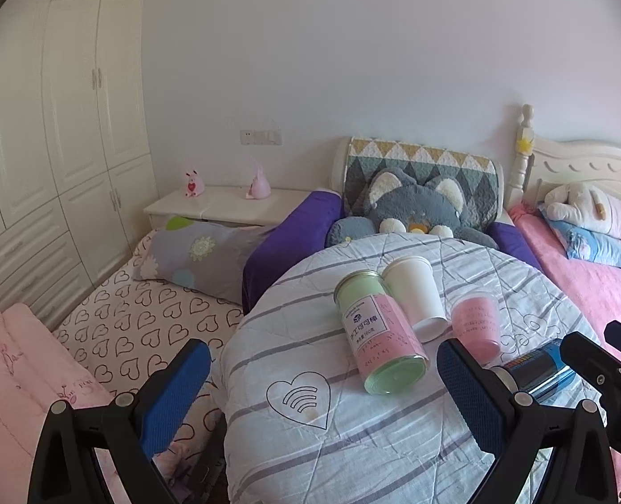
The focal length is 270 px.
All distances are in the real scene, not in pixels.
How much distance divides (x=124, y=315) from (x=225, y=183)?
97.1cm

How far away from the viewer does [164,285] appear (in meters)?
1.07

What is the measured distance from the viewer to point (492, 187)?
931 millimetres

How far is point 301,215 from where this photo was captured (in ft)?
3.06

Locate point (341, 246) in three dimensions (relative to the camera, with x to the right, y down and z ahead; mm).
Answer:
(56, -10, 489)

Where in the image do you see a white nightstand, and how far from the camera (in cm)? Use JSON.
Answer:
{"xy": [221, 205], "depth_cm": 133.5}

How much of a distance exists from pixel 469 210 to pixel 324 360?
3.137 ft

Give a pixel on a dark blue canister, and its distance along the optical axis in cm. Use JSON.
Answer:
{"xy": [537, 372], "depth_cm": 17.6}

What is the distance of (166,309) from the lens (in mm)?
950

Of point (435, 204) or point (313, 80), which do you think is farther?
point (313, 80)

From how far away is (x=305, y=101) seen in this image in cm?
119.1

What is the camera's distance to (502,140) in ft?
3.12

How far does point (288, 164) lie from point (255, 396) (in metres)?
1.29

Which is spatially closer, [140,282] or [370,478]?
[370,478]

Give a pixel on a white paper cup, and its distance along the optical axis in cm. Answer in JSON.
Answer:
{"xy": [415, 296], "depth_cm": 29.4}

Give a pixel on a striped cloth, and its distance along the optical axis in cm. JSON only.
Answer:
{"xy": [350, 436], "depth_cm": 20.5}

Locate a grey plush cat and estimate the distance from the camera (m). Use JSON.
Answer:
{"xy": [417, 209], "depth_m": 0.924}

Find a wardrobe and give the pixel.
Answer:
(52, 147)

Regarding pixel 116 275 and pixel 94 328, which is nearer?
pixel 94 328

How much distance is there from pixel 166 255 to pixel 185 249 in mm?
108

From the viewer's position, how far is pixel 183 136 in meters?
1.50

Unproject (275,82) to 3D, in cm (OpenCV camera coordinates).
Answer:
(-18.2, -84.9, 118.4)

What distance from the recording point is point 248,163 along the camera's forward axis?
57.68 inches
